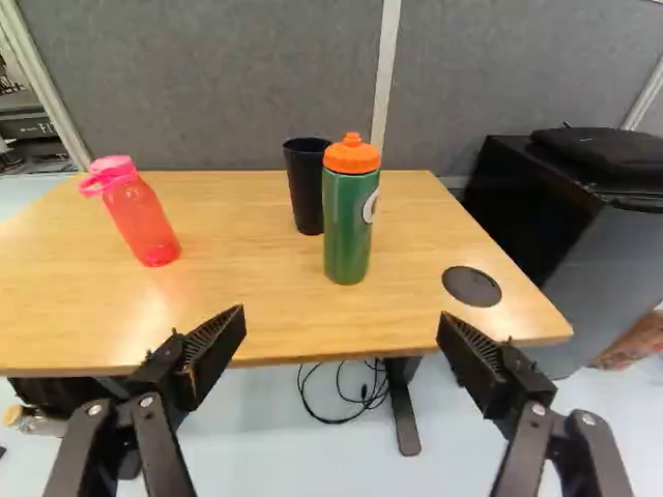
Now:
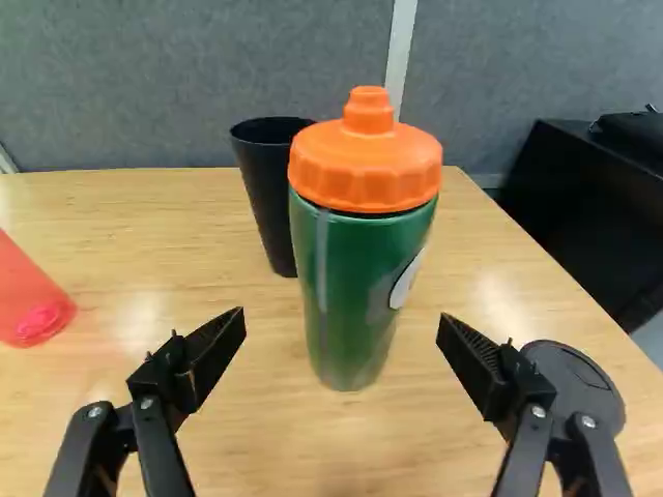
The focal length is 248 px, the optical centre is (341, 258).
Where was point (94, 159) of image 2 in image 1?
[156, 165]
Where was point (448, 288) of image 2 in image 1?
[410, 242]
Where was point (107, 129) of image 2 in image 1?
[169, 142]
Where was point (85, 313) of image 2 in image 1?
[185, 251]
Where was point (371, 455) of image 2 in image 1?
[358, 308]
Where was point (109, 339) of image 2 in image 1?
[205, 263]
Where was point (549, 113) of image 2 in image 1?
[496, 130]
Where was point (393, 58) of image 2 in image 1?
[378, 94]
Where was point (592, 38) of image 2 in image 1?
[524, 76]
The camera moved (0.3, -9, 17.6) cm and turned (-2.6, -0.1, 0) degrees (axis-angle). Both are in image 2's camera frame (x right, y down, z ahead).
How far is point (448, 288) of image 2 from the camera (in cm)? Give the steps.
Same point in image 1: (410, 242)
Lens distortion: small
Without the rotation = (410, 242) rotated by (2.6, 0.1, 0) degrees = (411, 231)
Parallax in y = 231 - 288 = -57 px
Pixels from centre = 231 - 258 = -27 px
Depth = (focal length * move down - pixels from centre * move ahead) / parallax = (248 * (-9) - (-27) * 17.6) / (-57) = (-2232 - (-475.2)) / (-57) = -1756.8 / (-57) = 30.8 cm
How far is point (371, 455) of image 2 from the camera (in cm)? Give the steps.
Same point in image 1: (358, 308)
Lens distortion: small
Without the rotation = (358, 308) rotated by (2.6, 0.1, 0) degrees = (358, 296)
Parallax in y = 296 - 455 = -159 px
Pixels from centre = 296 - 258 = 38 px
Depth = (focal length * move down - pixels from centre * move ahead) / parallax = (248 * (-9) - 38 * 17.6) / (-159) = (-2232 - 668.8) / (-159) = -2900.8 / (-159) = 18.2 cm
